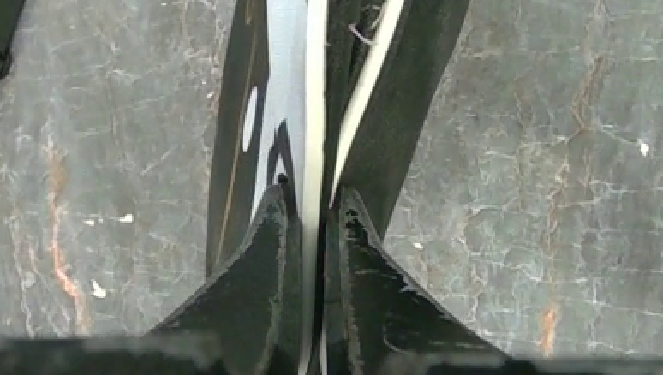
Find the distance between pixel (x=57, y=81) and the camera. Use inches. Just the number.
15.5
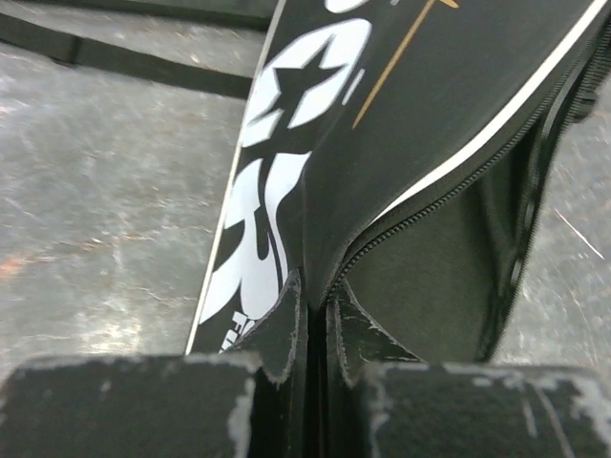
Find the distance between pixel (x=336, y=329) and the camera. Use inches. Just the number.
3.6
